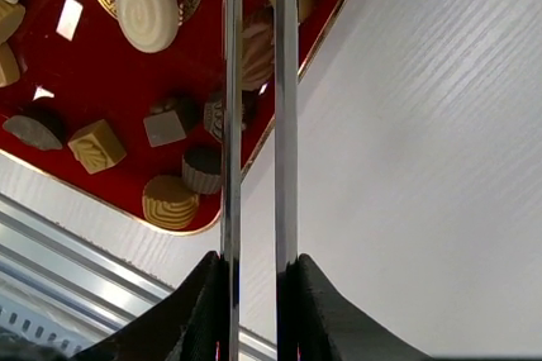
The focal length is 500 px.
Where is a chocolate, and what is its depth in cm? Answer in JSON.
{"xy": [171, 120], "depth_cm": 22.9}
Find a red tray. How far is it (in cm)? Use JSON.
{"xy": [90, 76], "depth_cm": 24.6}
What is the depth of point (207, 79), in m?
0.236
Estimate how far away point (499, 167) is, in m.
0.240
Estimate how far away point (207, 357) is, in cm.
9.3
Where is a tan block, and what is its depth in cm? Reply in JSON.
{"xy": [95, 146], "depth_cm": 25.3}
